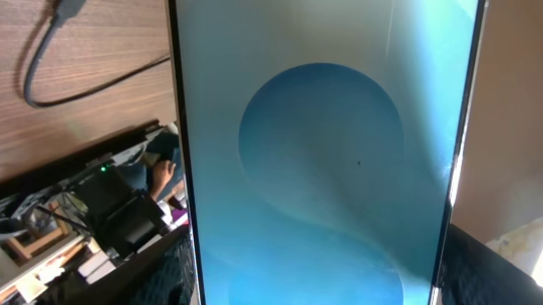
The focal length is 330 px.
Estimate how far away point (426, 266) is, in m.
0.091
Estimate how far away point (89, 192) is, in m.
0.455
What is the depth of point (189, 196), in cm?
8.7
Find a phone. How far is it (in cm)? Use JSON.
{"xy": [324, 33], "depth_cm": 7.2}
